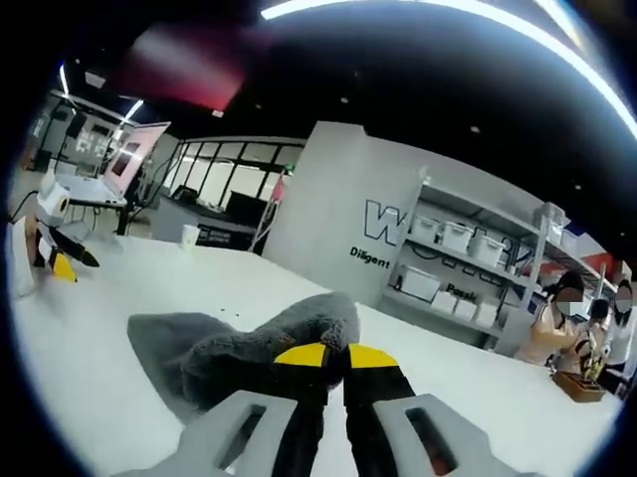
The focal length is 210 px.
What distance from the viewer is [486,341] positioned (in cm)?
193.6

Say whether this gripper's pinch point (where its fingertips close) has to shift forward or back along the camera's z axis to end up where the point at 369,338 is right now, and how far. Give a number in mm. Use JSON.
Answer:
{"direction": "forward", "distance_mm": 425}

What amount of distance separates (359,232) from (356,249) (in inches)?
9.14

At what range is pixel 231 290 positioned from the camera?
52.2 cm

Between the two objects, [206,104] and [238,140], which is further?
[238,140]

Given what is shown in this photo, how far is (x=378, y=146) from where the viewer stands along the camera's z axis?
266.6 centimetres

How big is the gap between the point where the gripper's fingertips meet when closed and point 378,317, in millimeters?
729

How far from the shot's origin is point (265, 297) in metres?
0.581

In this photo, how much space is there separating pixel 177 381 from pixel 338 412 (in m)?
0.215

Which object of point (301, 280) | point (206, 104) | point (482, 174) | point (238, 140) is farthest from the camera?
point (238, 140)

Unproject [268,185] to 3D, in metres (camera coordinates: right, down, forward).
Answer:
(-1.200, -1.215, 3.835)

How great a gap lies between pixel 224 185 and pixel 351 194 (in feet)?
10.474

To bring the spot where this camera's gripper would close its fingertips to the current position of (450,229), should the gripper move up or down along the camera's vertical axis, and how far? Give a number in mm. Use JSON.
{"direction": "up", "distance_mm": 231}

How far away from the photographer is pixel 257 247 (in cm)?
294.5

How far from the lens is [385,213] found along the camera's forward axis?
8.475 ft

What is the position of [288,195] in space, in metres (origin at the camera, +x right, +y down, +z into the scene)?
(-0.590, -0.741, 2.859)

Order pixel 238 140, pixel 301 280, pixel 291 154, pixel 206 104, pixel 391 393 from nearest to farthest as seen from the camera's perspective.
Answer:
pixel 391 393 → pixel 206 104 → pixel 301 280 → pixel 291 154 → pixel 238 140

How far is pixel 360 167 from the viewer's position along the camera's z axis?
2.720 meters

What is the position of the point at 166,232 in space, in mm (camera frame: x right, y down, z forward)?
(-2096, -204, 2098)

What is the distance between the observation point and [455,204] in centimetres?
200.1

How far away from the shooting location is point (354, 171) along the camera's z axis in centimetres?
268.2

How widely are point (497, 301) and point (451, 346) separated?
1814mm

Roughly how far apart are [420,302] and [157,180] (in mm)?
7580

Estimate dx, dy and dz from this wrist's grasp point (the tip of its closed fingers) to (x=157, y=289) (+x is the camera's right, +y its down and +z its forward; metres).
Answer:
(-0.375, 0.033, 0.200)

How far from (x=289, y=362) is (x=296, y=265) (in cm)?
278.9

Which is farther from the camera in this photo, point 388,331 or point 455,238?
point 455,238

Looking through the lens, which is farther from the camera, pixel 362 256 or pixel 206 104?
pixel 362 256
